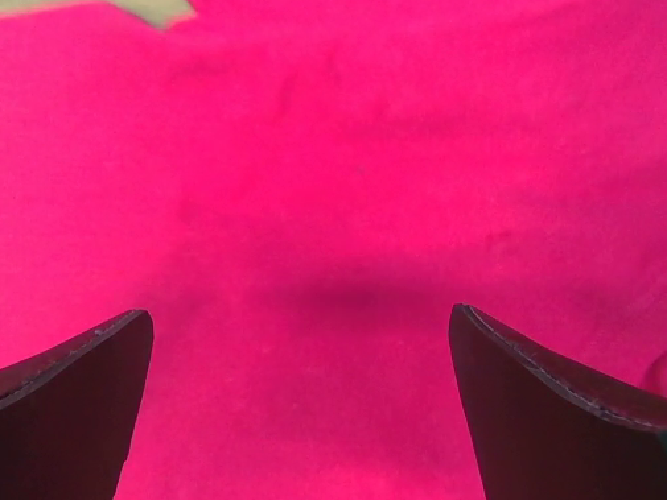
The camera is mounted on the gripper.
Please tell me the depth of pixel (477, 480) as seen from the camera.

Approx. 22 cm

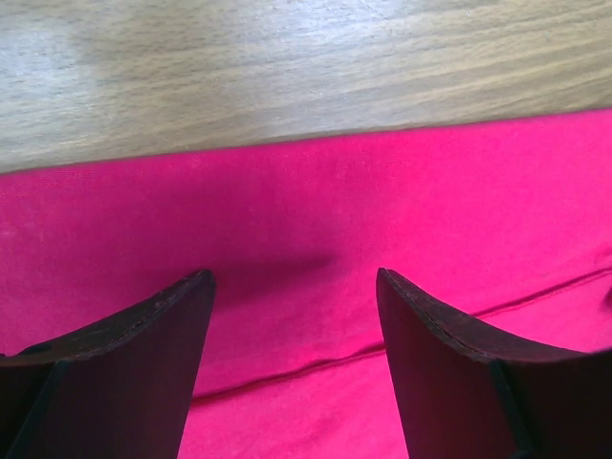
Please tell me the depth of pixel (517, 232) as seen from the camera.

Approx. 20 cm

